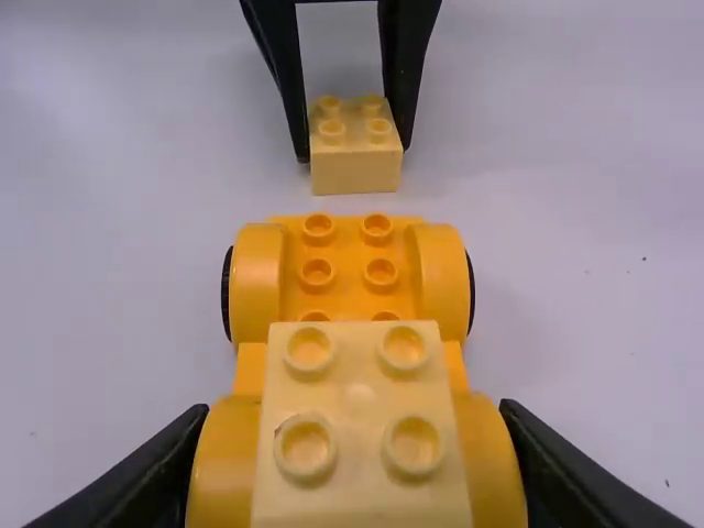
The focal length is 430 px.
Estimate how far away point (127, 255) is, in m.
0.140
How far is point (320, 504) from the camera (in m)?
0.061
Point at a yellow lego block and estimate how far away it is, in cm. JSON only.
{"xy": [355, 142], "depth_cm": 15.1}
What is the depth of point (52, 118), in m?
0.186
